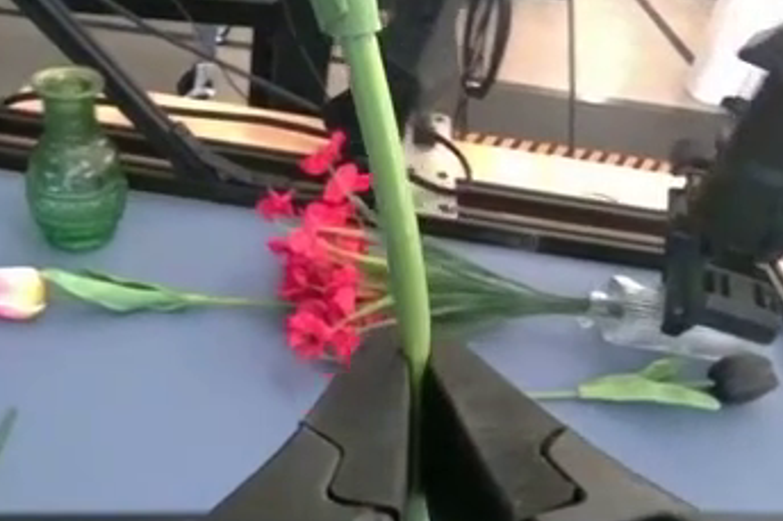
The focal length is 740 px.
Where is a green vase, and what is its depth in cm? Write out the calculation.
Location: (76, 183)
Edges: (76, 67), (76, 249)
Apparent size = 249 - 67 = 182 px
Physical size ~ 13.6 cm
Depth = focal length * physical size / apparent size = 740 * 13.6 / 182 = 55.3 cm
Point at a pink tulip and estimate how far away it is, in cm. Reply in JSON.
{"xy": [10, 296], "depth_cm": 49.2}
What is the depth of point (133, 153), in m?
0.666
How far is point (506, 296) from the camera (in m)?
0.547
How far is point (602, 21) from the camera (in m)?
3.624
